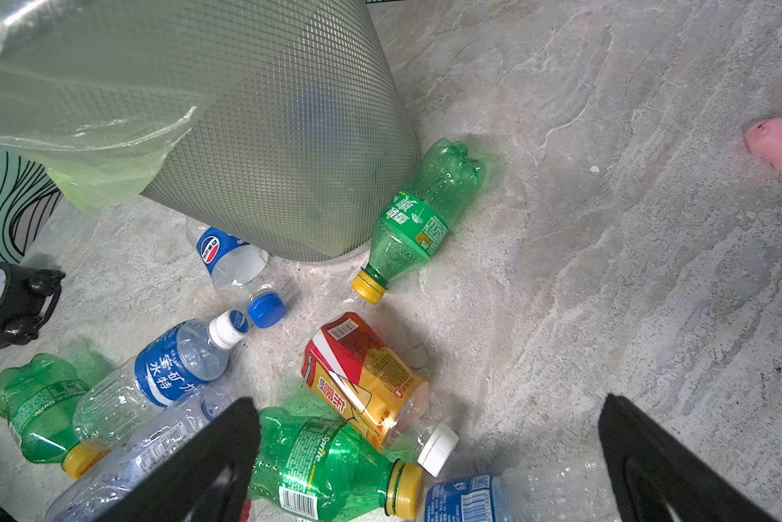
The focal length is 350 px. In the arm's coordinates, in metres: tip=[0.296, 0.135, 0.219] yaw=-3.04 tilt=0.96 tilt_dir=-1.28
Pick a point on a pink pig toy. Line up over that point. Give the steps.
Pink pig toy: pixel (778, 141)
Where the gripper would land: (494, 408)
Offset right in the image: about 0.245 m
Offset up in the image: about 0.176 m
Image right, in the arm's axes = (cos(yaw), sin(yaw)) = (cos(-3.04), sin(-3.04)) = (-0.995, -0.101)
Image up, in the arm's axes = (-sin(yaw), cos(yaw)) = (0.101, -0.995)
Move = offset right * image right + offset up * image up = 0.245 * (-0.995, -0.101) + 0.176 * (0.101, -0.995) = (-0.226, -0.200) m
Goal = tip + move = (0.296, 0.135) + (-0.226, -0.200) = (0.070, -0.065) m
Length of the move = sqrt((-0.226)^2 + (-0.200)^2) = 0.302 m
Lined up to begin with (within 0.02 m)? 0.302 >= 0.02, so no
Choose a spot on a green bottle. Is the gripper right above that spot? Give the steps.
Green bottle: pixel (425, 209)
Where the gripper would land: (494, 408)
Offset right in the image: about -0.040 m
Offset up in the image: about 0.147 m
Image right, in the arm's axes = (cos(yaw), sin(yaw)) = (cos(-3.04), sin(-3.04)) = (-0.995, -0.101)
Image up, in the arm's axes = (-sin(yaw), cos(yaw)) = (0.101, -0.995)
Move = offset right * image right + offset up * image up = -0.040 * (-0.995, -0.101) + 0.147 * (0.101, -0.995) = (0.055, -0.142) m
Goal = tip + move = (0.296, 0.135) + (0.055, -0.142) = (0.351, -0.007) m
Length of the move = sqrt(0.055^2 + (-0.142)^2) = 0.152 m
Lined up (within 0.02 m)? 0.152 >= 0.02, so no
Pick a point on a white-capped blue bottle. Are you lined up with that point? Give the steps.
White-capped blue bottle: pixel (186, 357)
Where the gripper would land: (494, 408)
Offset right in the image: about -0.271 m
Offset up in the image: about 0.042 m
Image right, in the arm's axes = (cos(yaw), sin(yaw)) = (cos(-3.04), sin(-3.04)) = (-0.995, -0.101)
Image up, in the arm's axes = (-sin(yaw), cos(yaw)) = (0.101, -0.995)
Move = offset right * image right + offset up * image up = -0.271 * (-0.995, -0.101) + 0.042 * (0.101, -0.995) = (0.274, -0.014) m
Goal = tip + move = (0.296, 0.135) + (0.274, -0.014) = (0.570, 0.121) m
Length of the move = sqrt(0.274^2 + (-0.014)^2) = 0.274 m
Lined up (within 0.02 m)? 0.274 >= 0.02, so no
